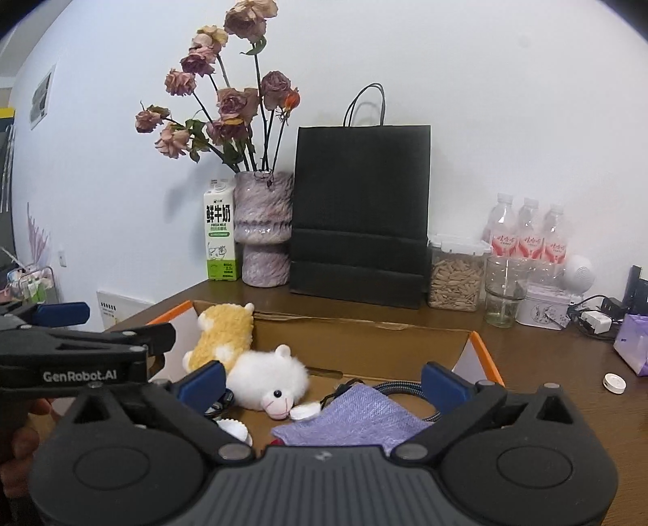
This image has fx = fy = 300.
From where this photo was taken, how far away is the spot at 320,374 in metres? 0.331
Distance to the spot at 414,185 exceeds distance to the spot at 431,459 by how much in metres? 0.418
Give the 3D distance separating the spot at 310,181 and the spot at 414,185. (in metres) 0.192
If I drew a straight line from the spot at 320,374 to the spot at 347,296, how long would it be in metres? 0.256
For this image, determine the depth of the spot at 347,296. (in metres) 0.567
